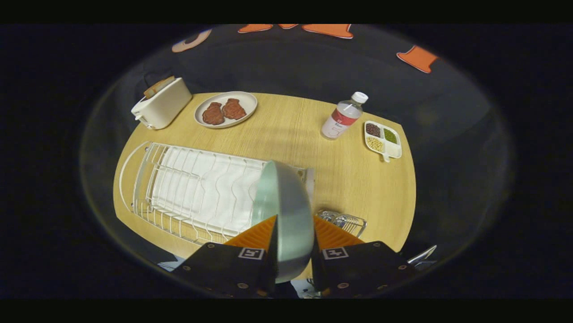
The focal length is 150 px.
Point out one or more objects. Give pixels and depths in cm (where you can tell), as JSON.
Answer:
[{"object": "small wire basket", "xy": [347, 221]}, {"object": "white wire dish rack", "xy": [193, 188]}, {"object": "pale grey-green glossy plate", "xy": [286, 206]}, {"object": "round pale-wood bench", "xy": [286, 134], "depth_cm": 38.1}]

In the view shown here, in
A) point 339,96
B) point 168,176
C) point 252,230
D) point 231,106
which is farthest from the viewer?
point 339,96

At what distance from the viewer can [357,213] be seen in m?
0.336

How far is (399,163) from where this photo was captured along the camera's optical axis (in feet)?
1.306

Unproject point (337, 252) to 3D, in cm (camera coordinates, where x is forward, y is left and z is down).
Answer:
(6.9, -2.7, 5.7)

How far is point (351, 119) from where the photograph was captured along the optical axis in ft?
0.935

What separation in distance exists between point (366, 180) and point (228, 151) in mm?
379

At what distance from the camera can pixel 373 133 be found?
40.4 cm

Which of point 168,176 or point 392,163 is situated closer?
point 168,176

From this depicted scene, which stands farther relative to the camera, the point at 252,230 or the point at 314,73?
the point at 314,73

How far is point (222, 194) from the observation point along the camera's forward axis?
0.309m

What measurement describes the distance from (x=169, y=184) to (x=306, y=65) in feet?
1.923

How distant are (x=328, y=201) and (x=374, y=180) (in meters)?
0.158

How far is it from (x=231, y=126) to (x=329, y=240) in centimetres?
39.2

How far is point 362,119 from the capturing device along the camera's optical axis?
1.418ft

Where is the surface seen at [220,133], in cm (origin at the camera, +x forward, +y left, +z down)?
(36.1, 19.2, -10.7)

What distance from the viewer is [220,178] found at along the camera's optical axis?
319 millimetres

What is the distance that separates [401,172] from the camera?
1.279 feet
